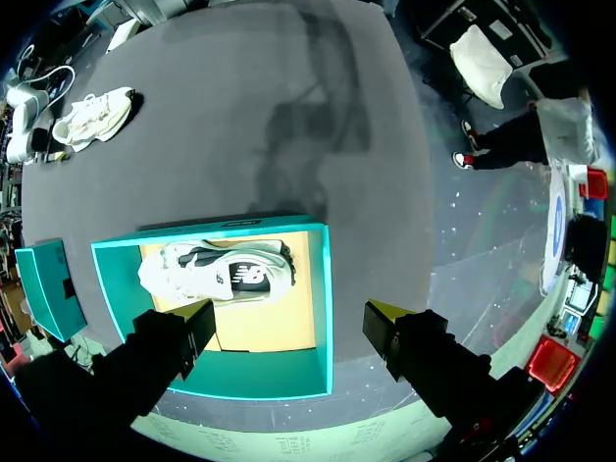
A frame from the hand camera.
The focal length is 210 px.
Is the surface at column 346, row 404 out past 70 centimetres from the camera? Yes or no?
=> Yes
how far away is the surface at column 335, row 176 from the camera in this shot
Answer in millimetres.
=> Approximately 367 millimetres
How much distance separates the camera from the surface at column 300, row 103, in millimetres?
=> Approximately 338 millimetres
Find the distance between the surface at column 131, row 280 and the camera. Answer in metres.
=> Approximately 0.294 metres
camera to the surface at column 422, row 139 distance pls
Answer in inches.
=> Approximately 14.9 inches
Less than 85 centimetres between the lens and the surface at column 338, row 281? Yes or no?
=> Yes
